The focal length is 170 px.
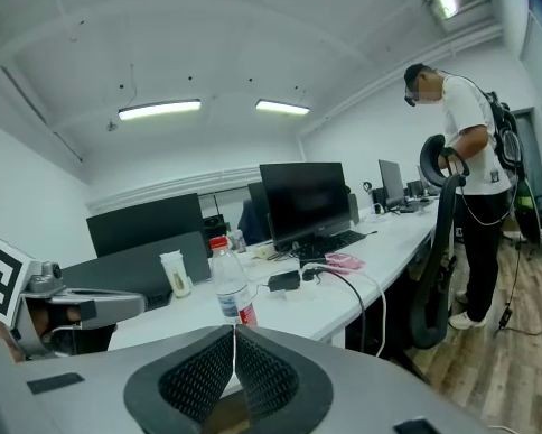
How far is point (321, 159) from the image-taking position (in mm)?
4017

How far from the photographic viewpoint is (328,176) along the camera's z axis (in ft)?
3.25

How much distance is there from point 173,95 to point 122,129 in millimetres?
1214

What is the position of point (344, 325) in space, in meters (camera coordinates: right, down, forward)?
(0.197, 0.266, 0.374)

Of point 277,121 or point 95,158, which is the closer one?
point 95,158

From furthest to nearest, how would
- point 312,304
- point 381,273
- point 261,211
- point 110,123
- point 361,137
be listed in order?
point 361,137
point 110,123
point 261,211
point 381,273
point 312,304

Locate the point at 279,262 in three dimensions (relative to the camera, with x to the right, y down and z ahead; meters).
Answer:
(0.046, 0.230, 0.842)

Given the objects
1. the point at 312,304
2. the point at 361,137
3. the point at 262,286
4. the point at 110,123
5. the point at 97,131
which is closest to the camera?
the point at 312,304

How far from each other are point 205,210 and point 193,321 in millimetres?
3493

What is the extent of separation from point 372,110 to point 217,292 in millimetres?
4064

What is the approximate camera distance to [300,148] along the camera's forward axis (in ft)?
14.36

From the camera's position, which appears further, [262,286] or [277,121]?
[277,121]

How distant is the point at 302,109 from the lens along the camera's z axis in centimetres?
313.4

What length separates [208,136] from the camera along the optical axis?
329.0 centimetres

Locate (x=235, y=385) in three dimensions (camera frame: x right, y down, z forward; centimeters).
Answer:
(-4.9, 28.6, 20.5)

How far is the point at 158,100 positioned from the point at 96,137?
138.8 cm

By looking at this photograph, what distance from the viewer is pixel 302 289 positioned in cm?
45.3

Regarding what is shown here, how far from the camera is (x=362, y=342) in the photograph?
0.33m

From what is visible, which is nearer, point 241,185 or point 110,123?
point 110,123

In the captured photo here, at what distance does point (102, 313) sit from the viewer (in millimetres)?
101

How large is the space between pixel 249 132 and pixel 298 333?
13.449 ft

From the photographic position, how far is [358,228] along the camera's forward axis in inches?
46.98

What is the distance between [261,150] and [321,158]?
141.9 centimetres
